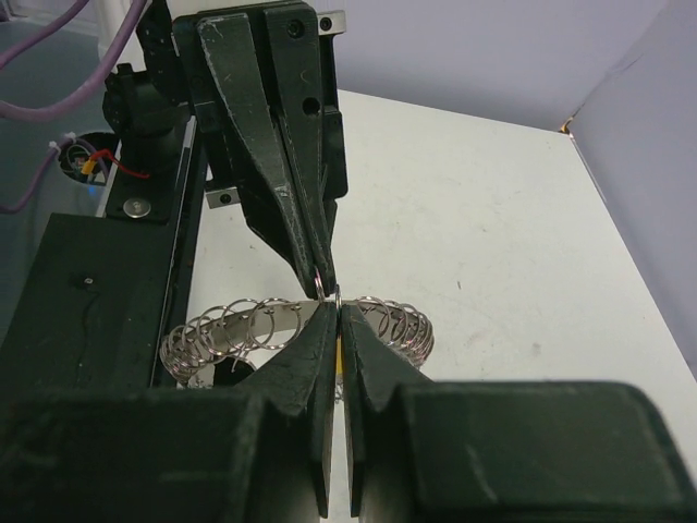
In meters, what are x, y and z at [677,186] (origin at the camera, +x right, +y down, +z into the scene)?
(0.531, -0.117, 0.678)

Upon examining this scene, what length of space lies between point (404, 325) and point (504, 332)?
0.415 meters

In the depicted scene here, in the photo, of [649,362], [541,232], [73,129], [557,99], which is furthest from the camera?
[557,99]

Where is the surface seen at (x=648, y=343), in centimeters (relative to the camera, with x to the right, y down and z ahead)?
(44.7, 12.4, 62.7)

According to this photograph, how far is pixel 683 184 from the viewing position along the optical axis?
0.671 metres

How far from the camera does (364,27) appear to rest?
0.723 metres

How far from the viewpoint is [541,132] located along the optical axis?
0.874 metres

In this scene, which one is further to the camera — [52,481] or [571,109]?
[571,109]

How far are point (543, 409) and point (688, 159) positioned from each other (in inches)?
33.03

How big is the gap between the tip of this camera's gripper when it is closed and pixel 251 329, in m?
0.050

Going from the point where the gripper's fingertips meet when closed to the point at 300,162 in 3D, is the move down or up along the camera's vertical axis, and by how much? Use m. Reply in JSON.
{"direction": "up", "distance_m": 0.061}

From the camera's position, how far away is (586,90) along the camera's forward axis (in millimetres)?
861

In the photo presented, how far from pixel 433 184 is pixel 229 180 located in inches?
19.88

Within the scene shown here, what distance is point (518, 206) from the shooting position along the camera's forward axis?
2.363 feet

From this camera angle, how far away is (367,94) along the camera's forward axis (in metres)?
0.831

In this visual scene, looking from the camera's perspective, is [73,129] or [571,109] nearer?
[73,129]

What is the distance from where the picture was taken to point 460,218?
2.174 feet

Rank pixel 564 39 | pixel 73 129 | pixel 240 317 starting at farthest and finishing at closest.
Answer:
pixel 564 39 → pixel 73 129 → pixel 240 317

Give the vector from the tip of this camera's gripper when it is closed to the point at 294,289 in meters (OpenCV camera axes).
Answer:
(-0.059, 0.016, 0.367)

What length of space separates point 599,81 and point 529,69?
157 mm

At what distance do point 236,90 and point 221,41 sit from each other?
20 mm

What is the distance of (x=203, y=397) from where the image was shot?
1.29 inches

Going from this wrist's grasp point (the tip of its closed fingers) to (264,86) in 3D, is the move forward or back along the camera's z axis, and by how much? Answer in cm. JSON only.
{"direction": "forward", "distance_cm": 4.1}

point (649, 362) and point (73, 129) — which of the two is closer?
point (73, 129)

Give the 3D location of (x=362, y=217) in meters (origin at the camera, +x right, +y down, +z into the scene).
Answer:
(0.022, -0.060, 0.609)

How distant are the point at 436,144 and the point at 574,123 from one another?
0.376m

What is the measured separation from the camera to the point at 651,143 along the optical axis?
72.9cm
